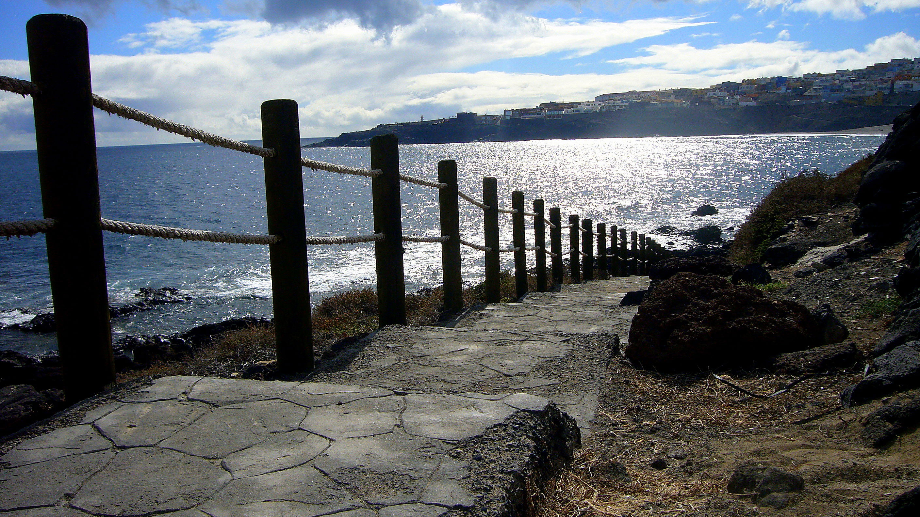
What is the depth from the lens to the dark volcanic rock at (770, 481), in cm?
199.4
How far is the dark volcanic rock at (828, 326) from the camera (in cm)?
377.1
